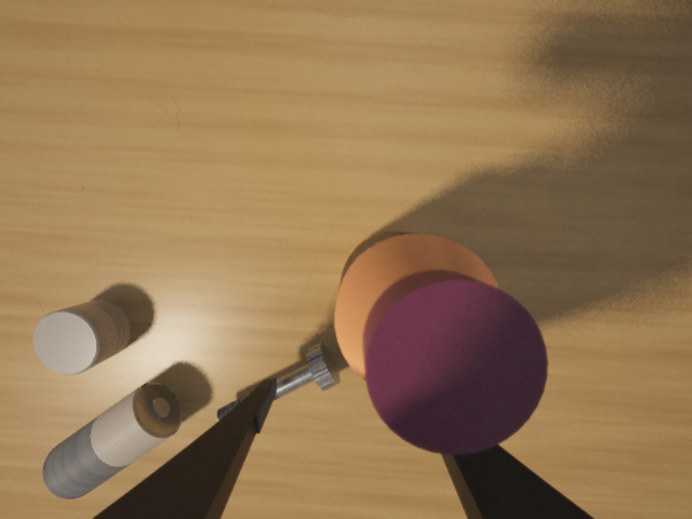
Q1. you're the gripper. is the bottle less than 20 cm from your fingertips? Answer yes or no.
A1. Yes.

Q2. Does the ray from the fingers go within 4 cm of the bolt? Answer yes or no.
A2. Yes.

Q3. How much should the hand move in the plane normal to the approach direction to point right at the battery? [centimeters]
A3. 9.5 cm to the left, 2.0 cm down.

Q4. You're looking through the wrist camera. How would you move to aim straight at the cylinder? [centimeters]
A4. 10.8 cm to the left, 2.2 cm up.

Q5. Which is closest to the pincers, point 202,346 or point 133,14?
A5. Point 202,346.

